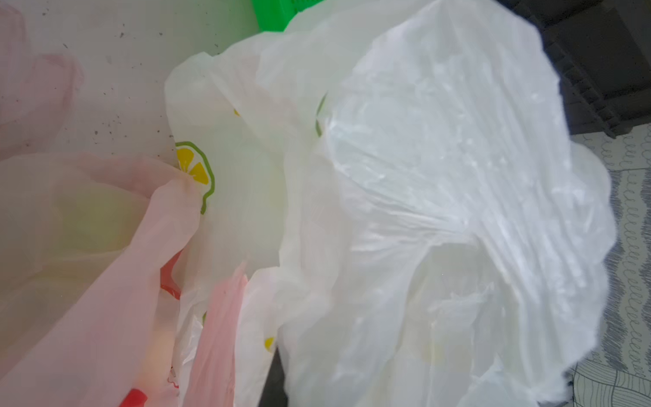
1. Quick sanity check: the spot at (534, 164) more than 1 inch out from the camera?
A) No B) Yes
B
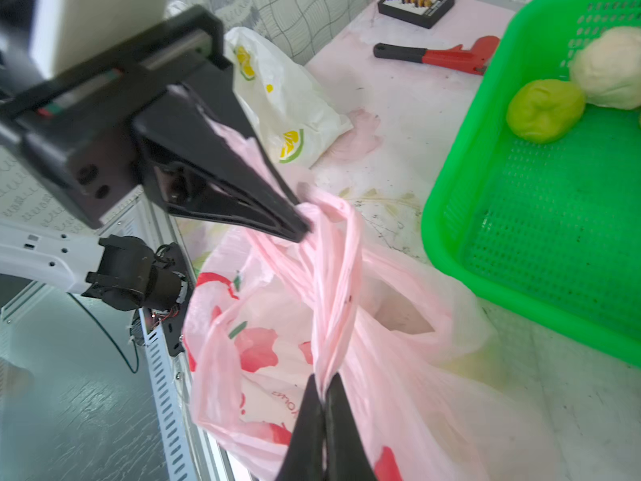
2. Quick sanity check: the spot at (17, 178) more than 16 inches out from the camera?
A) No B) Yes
B
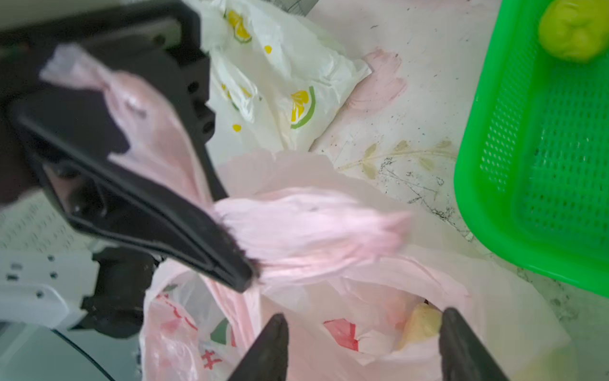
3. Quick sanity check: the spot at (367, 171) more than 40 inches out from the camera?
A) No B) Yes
A
